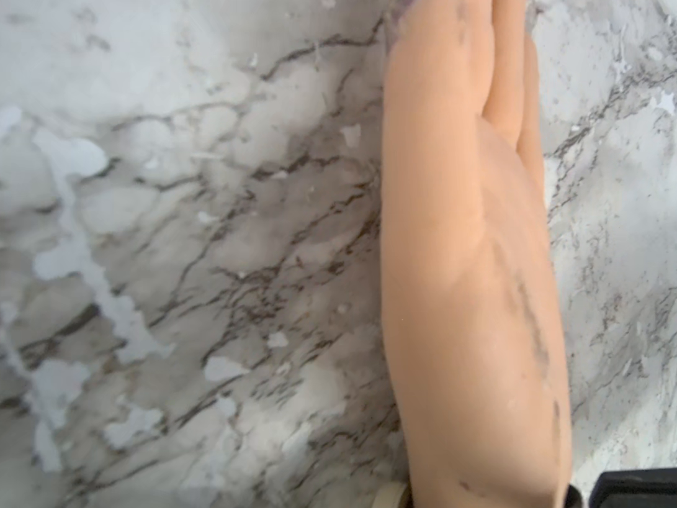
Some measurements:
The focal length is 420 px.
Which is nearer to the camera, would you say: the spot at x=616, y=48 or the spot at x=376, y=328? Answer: The spot at x=376, y=328
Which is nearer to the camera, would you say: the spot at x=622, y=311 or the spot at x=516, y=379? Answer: The spot at x=516, y=379
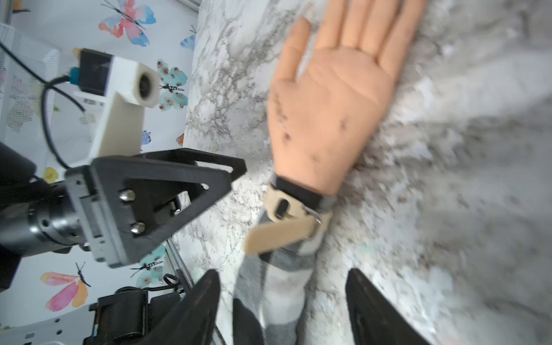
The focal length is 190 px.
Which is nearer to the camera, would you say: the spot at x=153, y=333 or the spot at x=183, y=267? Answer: The spot at x=153, y=333
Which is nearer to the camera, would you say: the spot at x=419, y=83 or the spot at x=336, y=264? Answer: The spot at x=419, y=83
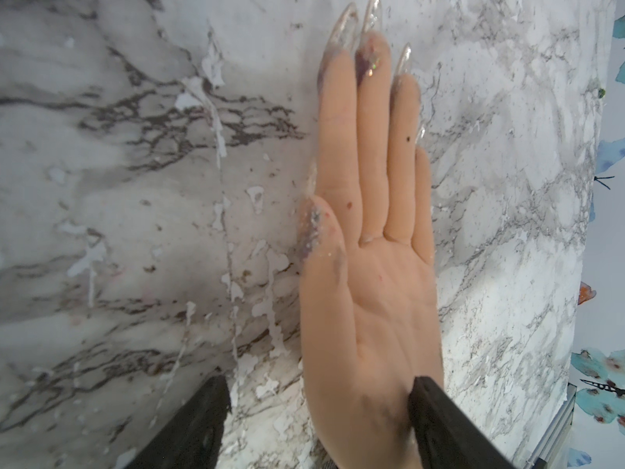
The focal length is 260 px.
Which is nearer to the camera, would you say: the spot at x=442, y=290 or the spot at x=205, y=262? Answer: The spot at x=205, y=262
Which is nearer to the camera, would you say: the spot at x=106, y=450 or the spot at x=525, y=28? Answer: The spot at x=106, y=450
